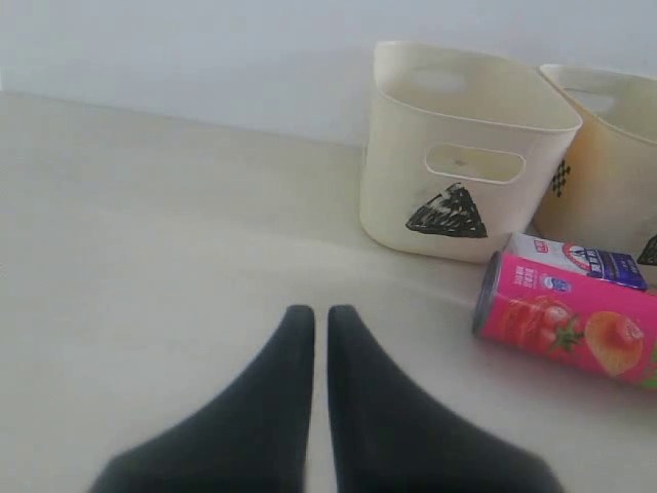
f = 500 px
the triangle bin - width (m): 0.156
